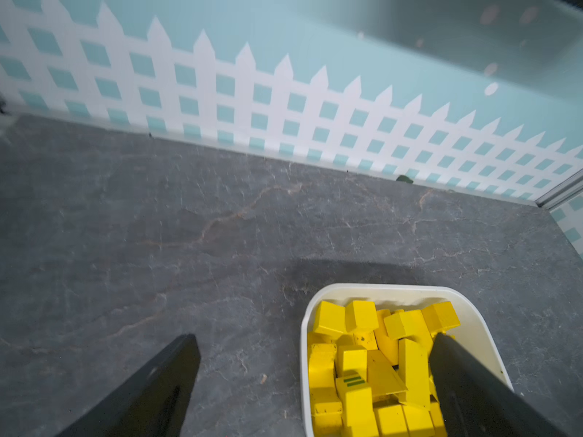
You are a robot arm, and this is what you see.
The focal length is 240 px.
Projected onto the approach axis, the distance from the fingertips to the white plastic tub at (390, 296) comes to 6 inches.
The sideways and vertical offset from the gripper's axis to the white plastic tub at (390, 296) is 4 inches right and 5 inches down.
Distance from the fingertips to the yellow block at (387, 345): 10 inches.
